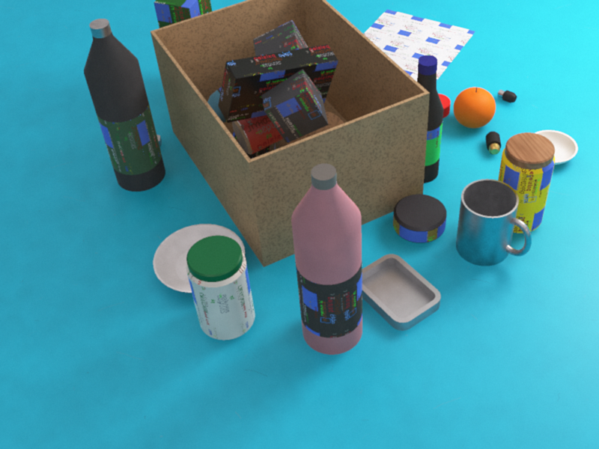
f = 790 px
closer to camera: the plug located at (507, 96) or the mug located at (489, 232)? Tell me briefly.
The mug, I think.
closer to camera: the surface at (180, 143) or the surface at (138, 99)? Tell me briefly.
The surface at (138, 99), I think.
closer to camera: the surface at (43, 25) or the jar located at (528, 174)? Tell me briefly.
The jar located at (528, 174), I think.
closer to camera: the surface at (372, 115) or the surface at (132, 153)? Tell me briefly.
The surface at (372, 115), I think.
closer to camera: the surface at (365, 181) or the surface at (283, 1)? Tell me briefly.
The surface at (365, 181), I think.
Roughly how far is the jar located at (528, 174) from the surface at (365, 181) in the actual scene? Tell me briefly.
Estimated: 0.25 meters.
